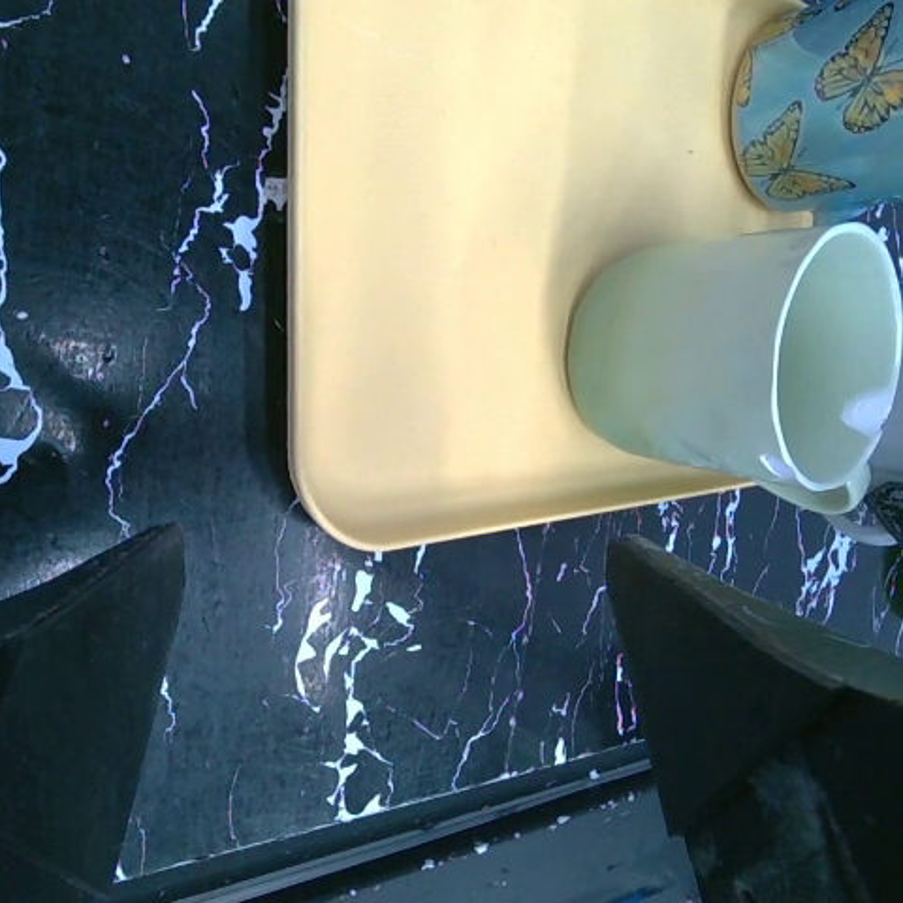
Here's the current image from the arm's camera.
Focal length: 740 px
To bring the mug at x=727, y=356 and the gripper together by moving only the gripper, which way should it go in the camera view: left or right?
right
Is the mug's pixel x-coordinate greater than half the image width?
yes
